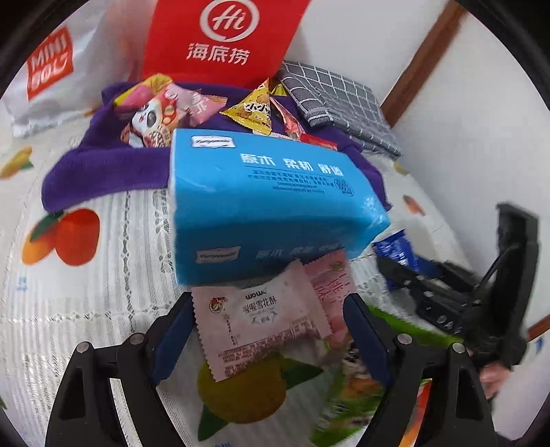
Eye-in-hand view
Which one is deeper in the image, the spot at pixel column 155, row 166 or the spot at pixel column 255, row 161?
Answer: spot at pixel column 155, row 166
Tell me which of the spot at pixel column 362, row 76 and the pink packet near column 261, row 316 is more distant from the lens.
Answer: spot at pixel column 362, row 76
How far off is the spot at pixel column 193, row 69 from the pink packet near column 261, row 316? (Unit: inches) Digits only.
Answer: 13.3
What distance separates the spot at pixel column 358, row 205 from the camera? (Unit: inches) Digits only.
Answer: 5.2
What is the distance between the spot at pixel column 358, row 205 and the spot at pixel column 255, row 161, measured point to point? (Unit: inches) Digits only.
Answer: 2.8
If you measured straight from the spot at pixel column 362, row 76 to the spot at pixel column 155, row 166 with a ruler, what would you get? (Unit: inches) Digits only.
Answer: 23.8
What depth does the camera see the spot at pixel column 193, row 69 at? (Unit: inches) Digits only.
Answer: 8.9
